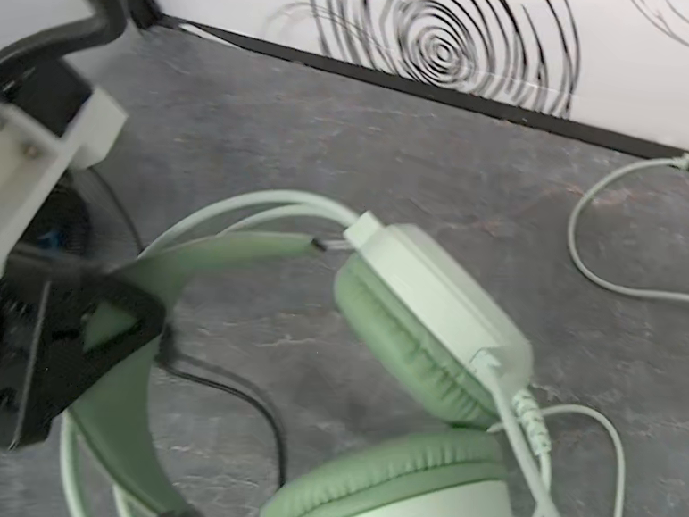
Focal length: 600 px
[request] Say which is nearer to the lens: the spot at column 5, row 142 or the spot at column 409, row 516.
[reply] the spot at column 409, row 516
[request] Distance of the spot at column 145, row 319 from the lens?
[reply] approximately 33.6cm
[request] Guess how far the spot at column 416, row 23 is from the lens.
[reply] approximately 60.6cm
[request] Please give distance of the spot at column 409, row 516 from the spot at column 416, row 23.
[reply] approximately 50.3cm
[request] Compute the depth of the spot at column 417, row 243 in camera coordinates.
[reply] approximately 25.5cm
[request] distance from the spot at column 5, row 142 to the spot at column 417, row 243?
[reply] approximately 17.3cm
